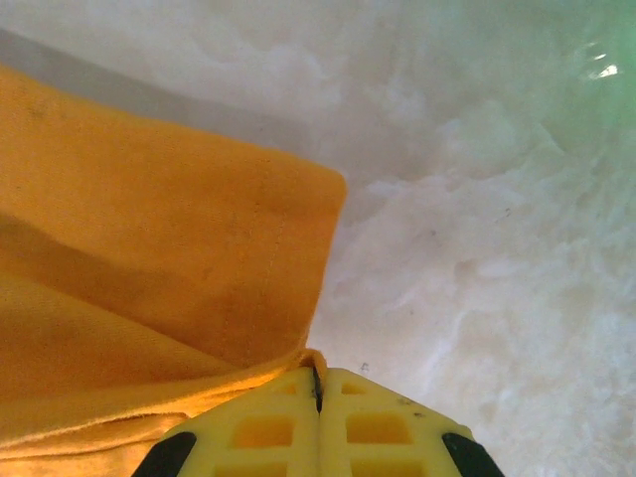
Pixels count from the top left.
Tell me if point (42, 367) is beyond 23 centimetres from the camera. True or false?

false

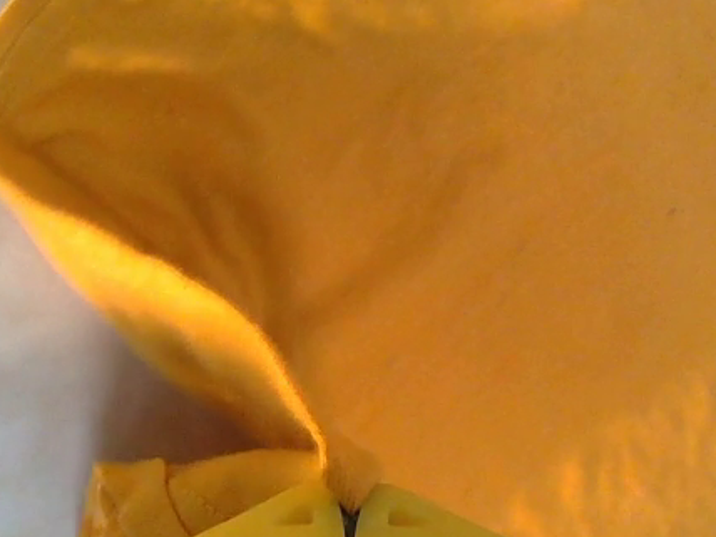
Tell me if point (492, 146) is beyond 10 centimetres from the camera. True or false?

true

